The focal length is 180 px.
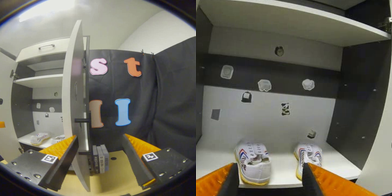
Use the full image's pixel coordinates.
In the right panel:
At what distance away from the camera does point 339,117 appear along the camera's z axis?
629 mm

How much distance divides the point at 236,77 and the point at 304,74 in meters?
0.238

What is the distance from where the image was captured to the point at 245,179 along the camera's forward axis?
33.9cm

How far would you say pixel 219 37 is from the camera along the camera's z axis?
0.493 m

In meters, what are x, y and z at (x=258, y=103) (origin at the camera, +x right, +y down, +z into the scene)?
(-0.121, 0.023, 0.577)

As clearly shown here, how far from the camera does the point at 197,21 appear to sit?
12.12 inches

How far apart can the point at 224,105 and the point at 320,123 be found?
37.3 centimetres

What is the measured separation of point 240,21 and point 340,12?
1.370 ft

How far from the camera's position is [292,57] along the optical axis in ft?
1.940

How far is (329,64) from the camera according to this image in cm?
64.6

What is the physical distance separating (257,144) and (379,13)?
23.04 inches

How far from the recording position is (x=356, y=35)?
438mm

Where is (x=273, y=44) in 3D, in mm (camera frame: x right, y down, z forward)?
(-66, -208, 559)

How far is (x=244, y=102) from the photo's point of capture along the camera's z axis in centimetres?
56.0
